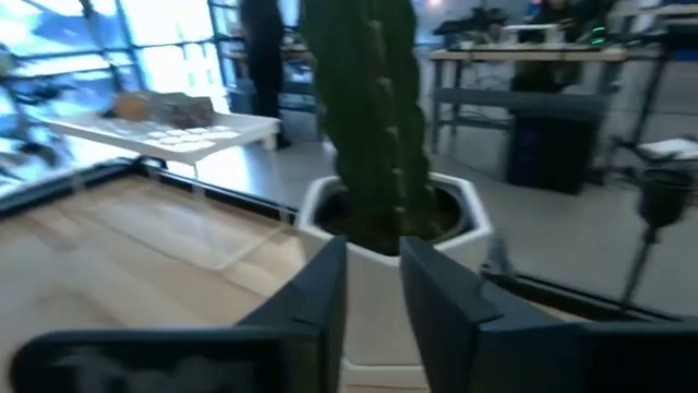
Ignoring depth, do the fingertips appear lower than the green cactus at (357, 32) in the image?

Yes.

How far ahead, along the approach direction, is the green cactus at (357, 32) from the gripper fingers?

Roughly 12.2 cm.

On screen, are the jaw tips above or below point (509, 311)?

Above.

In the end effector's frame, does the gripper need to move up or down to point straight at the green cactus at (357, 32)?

Up.

